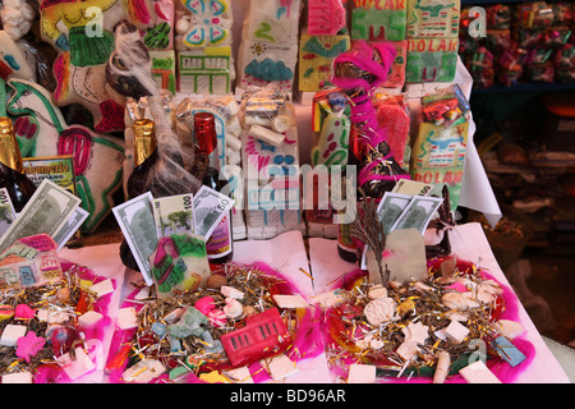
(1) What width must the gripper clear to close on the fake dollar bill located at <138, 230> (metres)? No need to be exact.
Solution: Just about 0.04 metres.
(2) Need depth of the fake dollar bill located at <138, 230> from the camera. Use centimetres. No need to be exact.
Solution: Somewhere near 118 centimetres.
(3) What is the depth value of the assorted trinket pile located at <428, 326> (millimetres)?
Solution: That's 1129 millimetres.
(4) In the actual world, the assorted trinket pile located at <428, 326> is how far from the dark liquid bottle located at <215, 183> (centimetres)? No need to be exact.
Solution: Roughly 37 centimetres in a straight line.
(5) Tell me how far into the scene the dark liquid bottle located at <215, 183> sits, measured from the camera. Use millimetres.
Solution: 1247 millimetres or so.
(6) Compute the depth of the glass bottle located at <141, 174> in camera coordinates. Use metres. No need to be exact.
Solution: The camera is 1.21 metres from the glass bottle located at <141, 174>.
